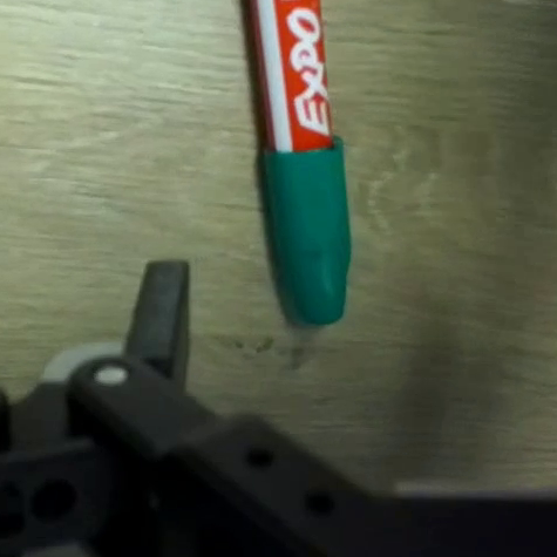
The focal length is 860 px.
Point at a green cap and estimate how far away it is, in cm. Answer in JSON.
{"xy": [304, 181], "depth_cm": 22.6}
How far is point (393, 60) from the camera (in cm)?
23.8
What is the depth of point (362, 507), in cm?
8.5
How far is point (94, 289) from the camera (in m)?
0.239
